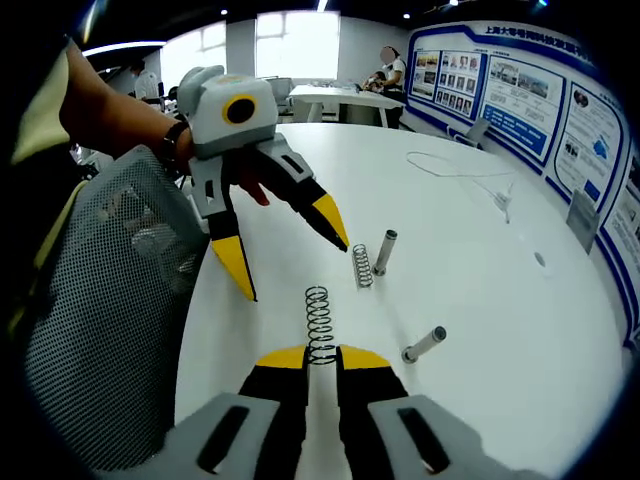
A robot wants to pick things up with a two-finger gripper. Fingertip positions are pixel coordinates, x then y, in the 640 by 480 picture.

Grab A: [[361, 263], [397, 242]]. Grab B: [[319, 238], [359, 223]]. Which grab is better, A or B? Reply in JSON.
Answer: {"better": "A", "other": "misses"}

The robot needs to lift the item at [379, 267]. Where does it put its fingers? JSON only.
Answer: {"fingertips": [[364, 266], [400, 245]]}

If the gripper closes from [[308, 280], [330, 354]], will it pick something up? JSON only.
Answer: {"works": true}

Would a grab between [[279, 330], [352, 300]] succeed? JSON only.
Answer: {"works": false, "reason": "slips"}

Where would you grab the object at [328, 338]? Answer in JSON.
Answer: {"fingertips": [[312, 282], [323, 354]]}

